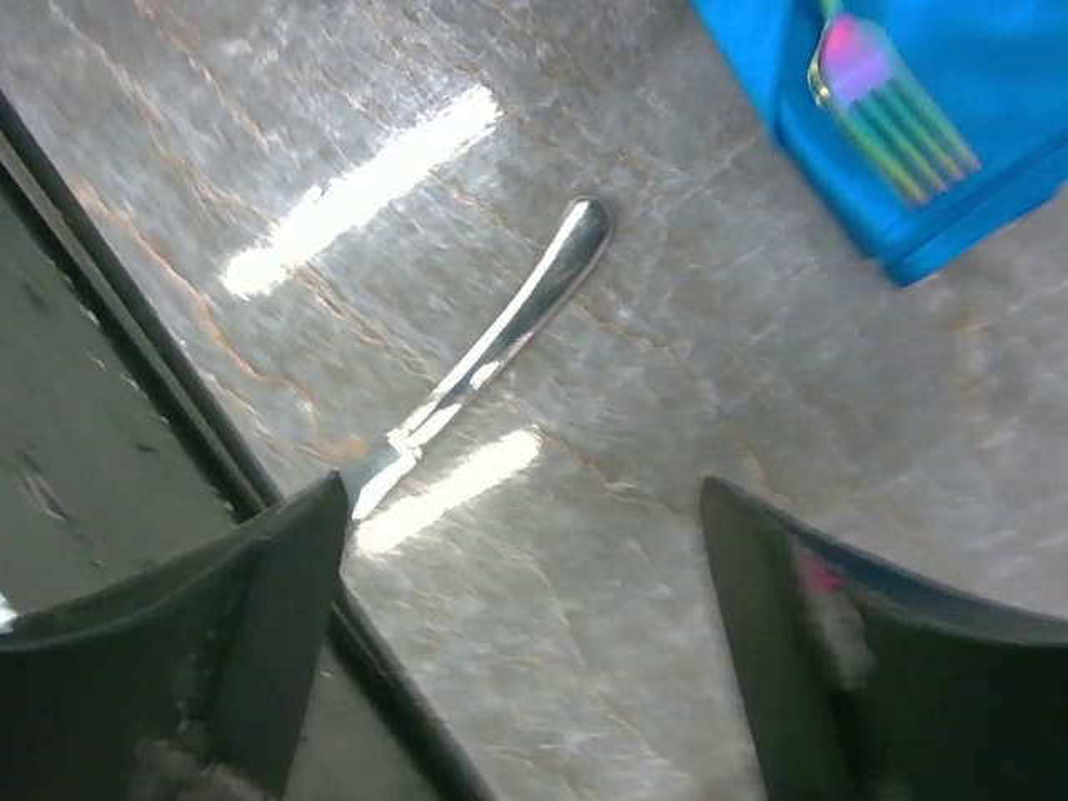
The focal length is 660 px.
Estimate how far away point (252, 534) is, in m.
0.110
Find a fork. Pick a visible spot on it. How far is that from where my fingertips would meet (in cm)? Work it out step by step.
Where the fingertips would meet: at (522, 493), depth ≈ 14.9 cm
Fork: at (858, 75), depth ≈ 20.1 cm
Ahead = object depth - fingertip depth = 20.1 - 14.9 = 5.2 cm
Right of the fingertips ≈ 10.4 cm
Down from the fingertips ≈ -12.2 cm
Distance = √(ahead² + right² + down²) = √(5.2² + 10.4² + (-12.2)²) = 16.9 cm
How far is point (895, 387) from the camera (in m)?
0.231
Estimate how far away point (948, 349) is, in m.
0.227
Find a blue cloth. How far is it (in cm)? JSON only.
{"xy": [988, 59], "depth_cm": 19.2}
